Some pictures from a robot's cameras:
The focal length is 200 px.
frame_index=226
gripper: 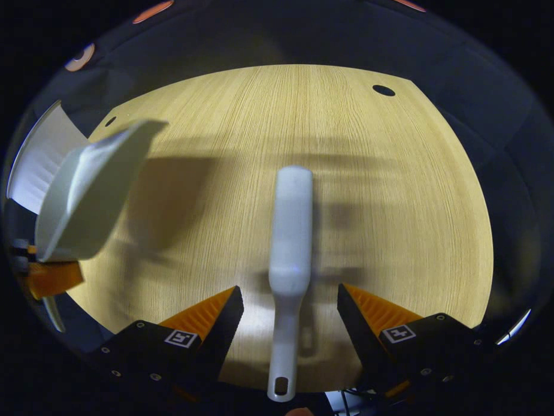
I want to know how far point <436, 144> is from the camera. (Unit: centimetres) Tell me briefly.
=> That's 21.3 cm.
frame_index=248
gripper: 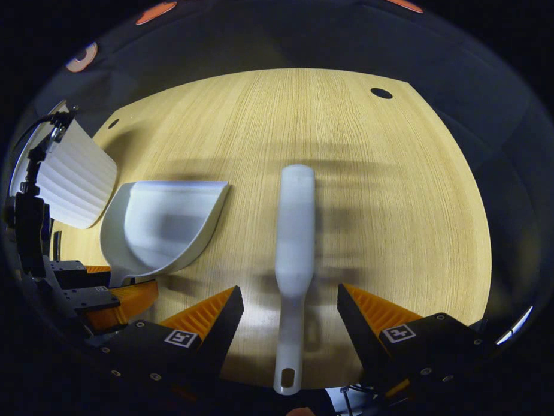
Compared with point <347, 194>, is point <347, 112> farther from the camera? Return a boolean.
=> true
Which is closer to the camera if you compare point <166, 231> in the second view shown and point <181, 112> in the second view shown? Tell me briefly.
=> Point <166, 231> in the second view shown, by the look of it.
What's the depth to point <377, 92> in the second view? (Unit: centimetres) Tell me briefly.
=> It's roughly 29.0 cm from the lens.
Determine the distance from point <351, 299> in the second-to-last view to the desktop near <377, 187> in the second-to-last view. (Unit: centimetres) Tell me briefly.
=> About 14.7 cm, straight-line.
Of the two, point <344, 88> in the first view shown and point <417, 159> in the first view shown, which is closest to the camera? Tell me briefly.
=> Point <417, 159> in the first view shown sits closer.
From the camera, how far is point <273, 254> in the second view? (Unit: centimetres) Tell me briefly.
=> Looks like 19.2 cm.
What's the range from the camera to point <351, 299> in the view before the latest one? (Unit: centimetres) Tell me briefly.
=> 11.2 cm.
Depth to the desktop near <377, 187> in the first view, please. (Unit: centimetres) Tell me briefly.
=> I'd estimate 19.8 cm.
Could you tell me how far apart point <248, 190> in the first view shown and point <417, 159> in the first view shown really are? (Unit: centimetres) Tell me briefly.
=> 23.3 cm
